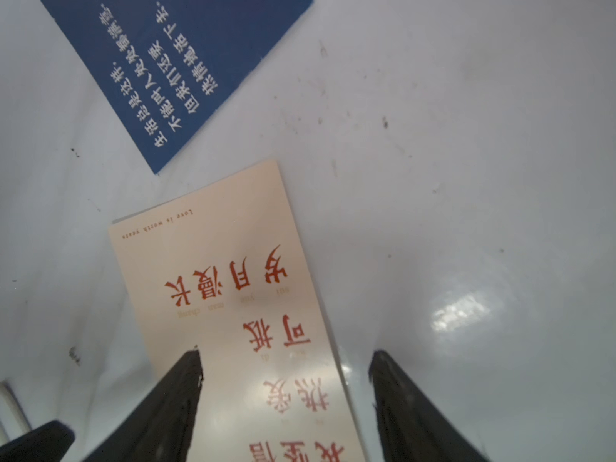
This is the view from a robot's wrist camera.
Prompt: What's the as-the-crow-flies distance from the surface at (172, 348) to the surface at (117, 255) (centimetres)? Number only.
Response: 5.2

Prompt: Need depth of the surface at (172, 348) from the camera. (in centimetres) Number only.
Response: 12.5

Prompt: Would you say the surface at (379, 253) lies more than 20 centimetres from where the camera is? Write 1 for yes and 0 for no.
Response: 0

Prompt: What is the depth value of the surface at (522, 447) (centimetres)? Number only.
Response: 10.1

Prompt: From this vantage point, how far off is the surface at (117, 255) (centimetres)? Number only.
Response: 12.4

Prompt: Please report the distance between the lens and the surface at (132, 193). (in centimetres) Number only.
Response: 11.7

